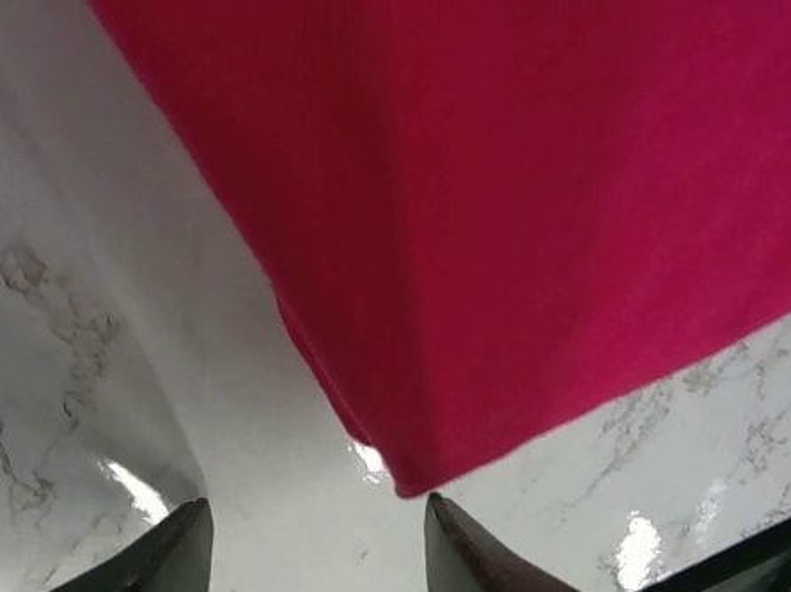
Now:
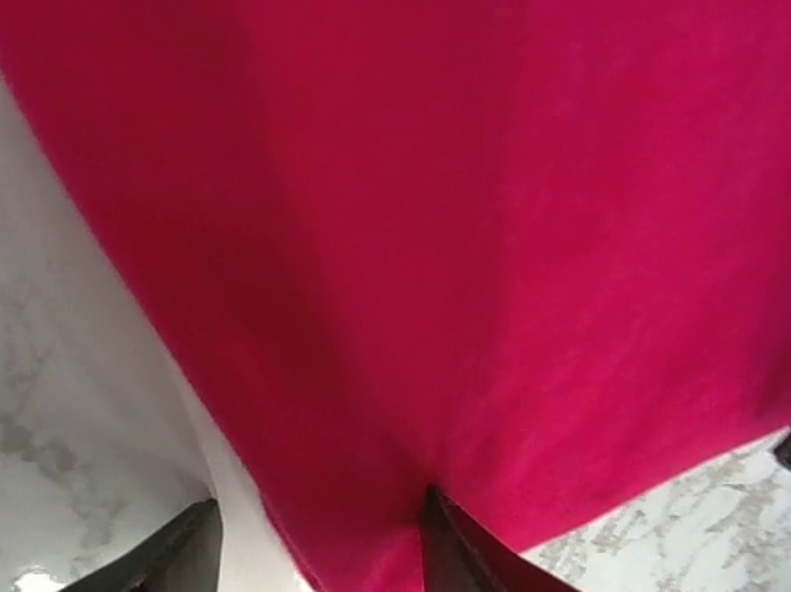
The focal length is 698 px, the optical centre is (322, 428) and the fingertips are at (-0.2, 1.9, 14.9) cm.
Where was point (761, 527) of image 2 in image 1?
out of view
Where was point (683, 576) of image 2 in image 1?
[779, 420]
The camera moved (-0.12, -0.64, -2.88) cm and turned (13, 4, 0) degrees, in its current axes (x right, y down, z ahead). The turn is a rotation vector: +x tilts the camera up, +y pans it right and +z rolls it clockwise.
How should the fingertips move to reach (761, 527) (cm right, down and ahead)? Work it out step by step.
In image 1: out of view, so can't triangulate
Depth ~ 27.1 cm
Right of the camera ~ 17.3 cm
Down from the camera ~ 3.9 cm
Offset = (right, down, depth) - fingertips = (17.3, 3.9, 27.1) - (-0.2, 1.9, 14.9) = (17.5, 2.0, 12.2) cm
Would closing now pinch that exact spot? no
